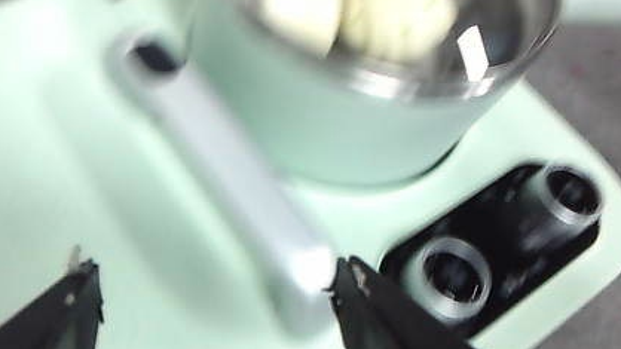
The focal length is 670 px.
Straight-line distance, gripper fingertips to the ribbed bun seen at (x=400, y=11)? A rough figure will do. About 0.22 m from the ribbed bun seen at (x=400, y=11).
